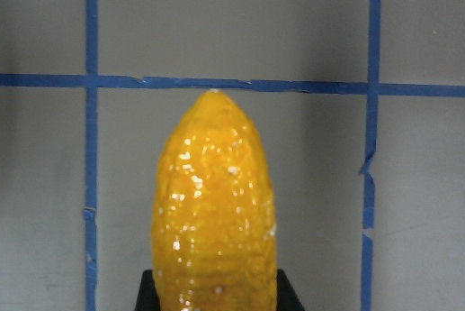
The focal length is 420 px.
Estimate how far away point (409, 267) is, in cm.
36.2
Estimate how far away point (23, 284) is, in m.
0.344
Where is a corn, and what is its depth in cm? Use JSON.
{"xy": [214, 212], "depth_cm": 12.7}
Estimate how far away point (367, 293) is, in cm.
36.1
